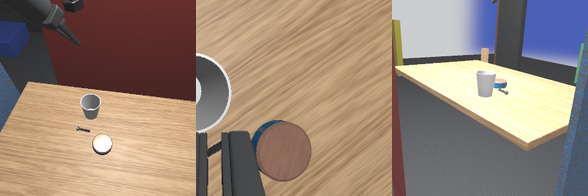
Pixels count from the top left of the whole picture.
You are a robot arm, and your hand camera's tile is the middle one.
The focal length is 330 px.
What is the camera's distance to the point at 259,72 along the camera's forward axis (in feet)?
1.647

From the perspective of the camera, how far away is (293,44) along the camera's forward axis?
1.721 feet

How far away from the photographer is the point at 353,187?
1.902 feet

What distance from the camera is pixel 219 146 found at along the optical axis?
465mm

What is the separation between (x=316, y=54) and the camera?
543mm
